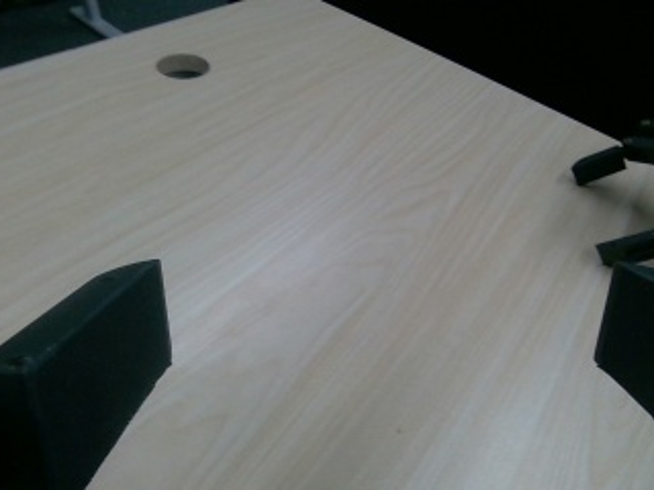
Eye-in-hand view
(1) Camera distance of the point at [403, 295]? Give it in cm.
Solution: I'd estimate 28.5 centimetres.
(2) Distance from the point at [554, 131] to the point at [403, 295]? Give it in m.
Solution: The distance is about 0.284 metres.
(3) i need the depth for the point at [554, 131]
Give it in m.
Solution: The point at [554, 131] sits about 0.443 metres away.
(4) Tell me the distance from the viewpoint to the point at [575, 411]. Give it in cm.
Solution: It's about 24.7 centimetres away.
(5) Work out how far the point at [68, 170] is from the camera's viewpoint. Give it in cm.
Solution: Maybe 32.4 centimetres.
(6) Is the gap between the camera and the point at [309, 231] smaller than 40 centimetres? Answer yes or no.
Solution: Yes
